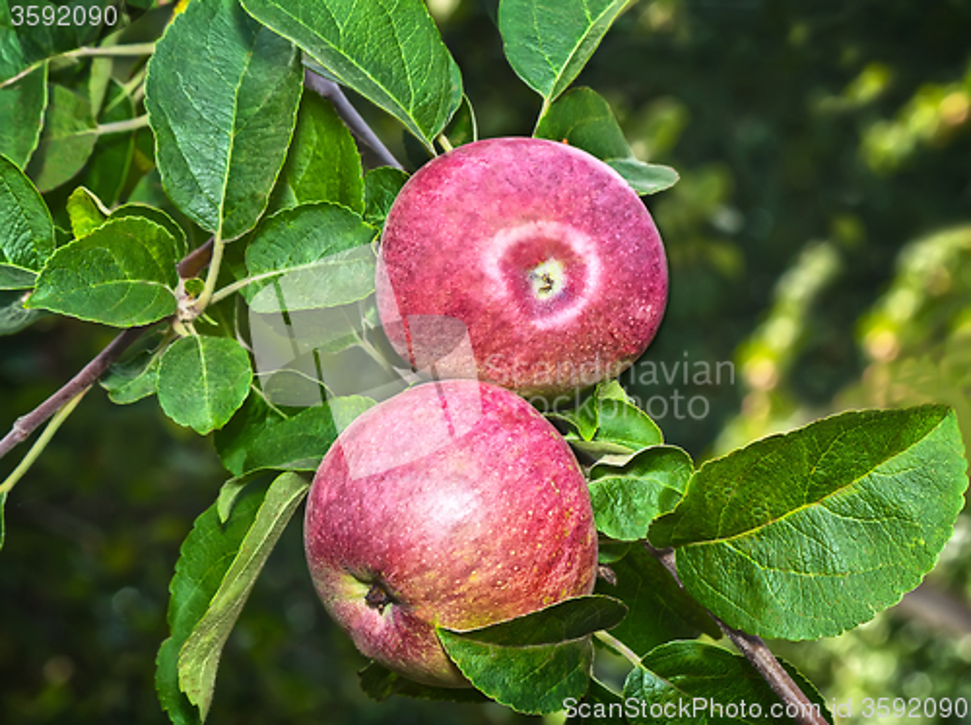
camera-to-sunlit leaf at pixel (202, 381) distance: 35 centimetres.
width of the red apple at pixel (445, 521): 7 centimetres.
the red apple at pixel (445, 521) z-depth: 33 centimetres.
